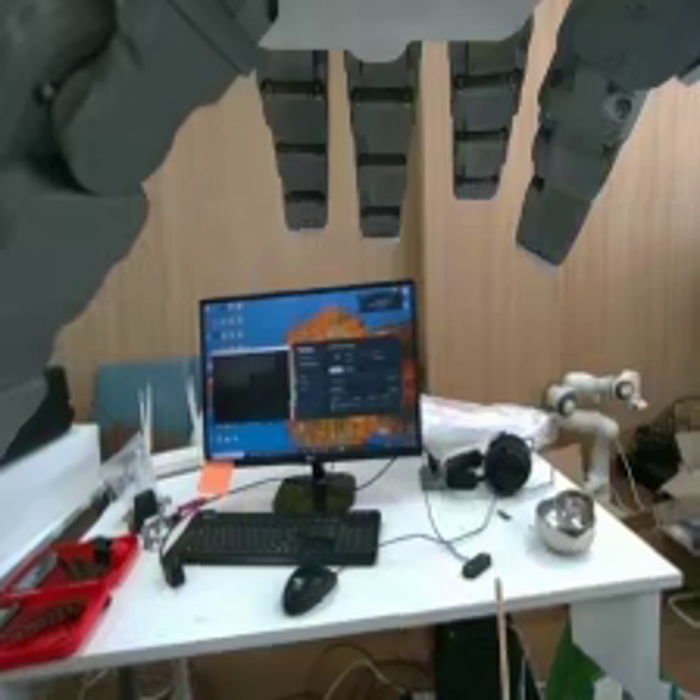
[request] quick check: the monitor located at (307, 376) or the mouse located at (307, 585) closer to cam?
[reply] mouse
[request] i need the depth for the shiny bowl located at (564, 520)
In centimetres, please. Digits only.
[reply] 81.9
[request] Am I right that the shiny bowl located at (564, 520) is wider than 7 centimetres? Reply YES or NO.
[reply] YES
[request] What is the distance between the camera and the keyboard located at (214, 539)? In centimetres, please. Digits only.
[reply] 91.8
[request] In the real world, how long is the monitor located at (307, 376)? In centimetres, please. Digits only.
[reply] 52.9
